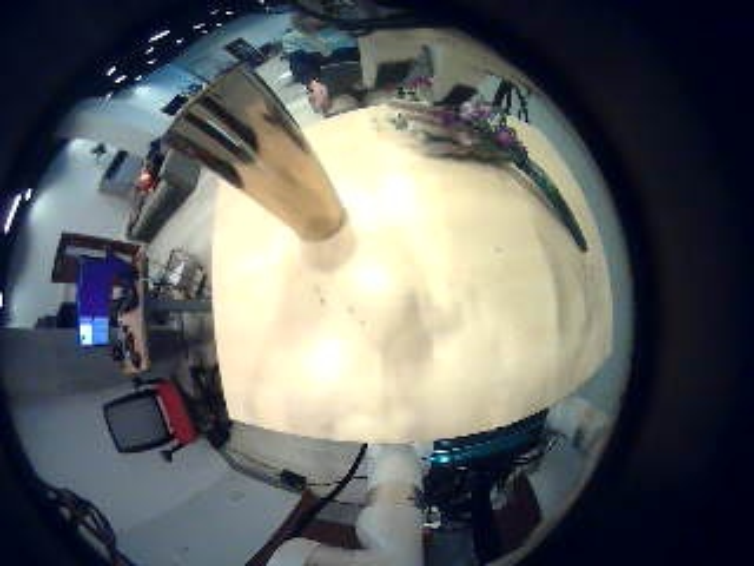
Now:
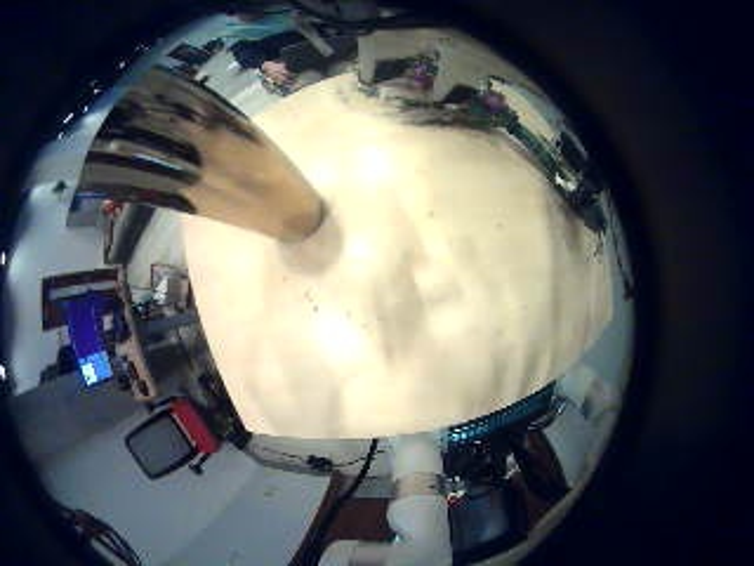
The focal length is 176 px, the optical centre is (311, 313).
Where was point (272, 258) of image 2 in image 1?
[291, 252]
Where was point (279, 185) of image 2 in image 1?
[312, 184]
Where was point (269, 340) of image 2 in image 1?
[273, 329]
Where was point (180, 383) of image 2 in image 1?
[171, 367]
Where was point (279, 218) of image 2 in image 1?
[306, 215]
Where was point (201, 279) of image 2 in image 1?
[222, 261]
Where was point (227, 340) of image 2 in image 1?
[232, 324]
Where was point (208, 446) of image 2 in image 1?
[184, 436]
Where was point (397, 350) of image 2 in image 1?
[392, 355]
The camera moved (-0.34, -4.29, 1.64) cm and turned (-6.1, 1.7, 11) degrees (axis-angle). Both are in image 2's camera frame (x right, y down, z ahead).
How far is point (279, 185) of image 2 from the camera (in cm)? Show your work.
Match in image 1: (312, 184)
Lens distortion: too large to triangulate
Depth ≈ 14.3 cm
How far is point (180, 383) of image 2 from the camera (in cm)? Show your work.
Match in image 1: (171, 367)
Lens distortion: too large to triangulate
Depth ≈ 161.8 cm
